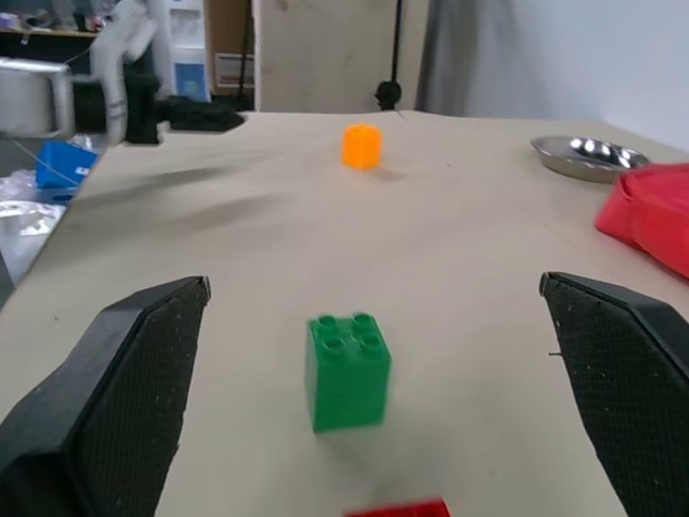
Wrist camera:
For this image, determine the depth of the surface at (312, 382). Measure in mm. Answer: 214 mm
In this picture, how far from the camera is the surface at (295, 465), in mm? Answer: 199 mm
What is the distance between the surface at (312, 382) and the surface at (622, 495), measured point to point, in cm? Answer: 15.2 cm
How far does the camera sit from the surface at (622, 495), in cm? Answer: 7.5 cm
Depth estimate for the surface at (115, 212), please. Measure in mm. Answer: 395 mm
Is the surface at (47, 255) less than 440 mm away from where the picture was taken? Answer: yes
